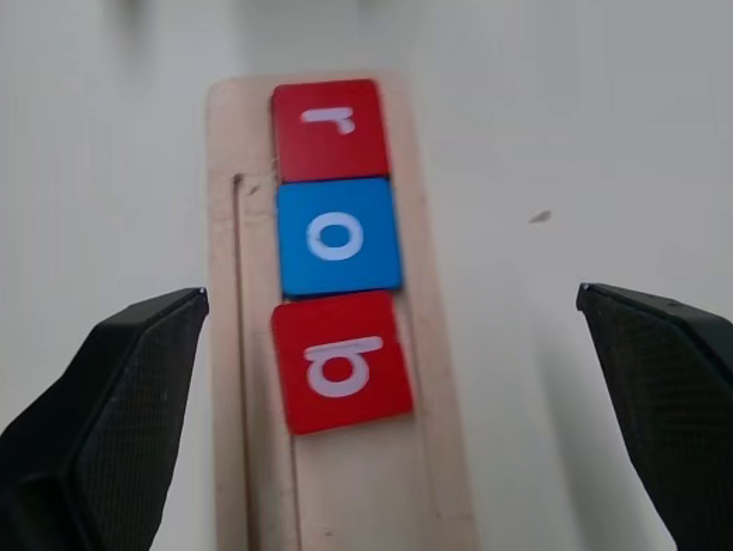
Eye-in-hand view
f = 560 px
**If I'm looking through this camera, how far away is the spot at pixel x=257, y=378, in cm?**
13.5 centimeters

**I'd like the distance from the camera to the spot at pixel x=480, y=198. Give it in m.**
0.161 meters

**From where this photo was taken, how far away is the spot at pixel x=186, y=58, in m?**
0.172 meters

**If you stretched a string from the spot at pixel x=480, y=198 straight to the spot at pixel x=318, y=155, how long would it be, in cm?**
4.9 centimeters

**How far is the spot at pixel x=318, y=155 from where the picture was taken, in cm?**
15.0 centimeters

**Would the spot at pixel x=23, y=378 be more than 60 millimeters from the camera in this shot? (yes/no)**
Yes

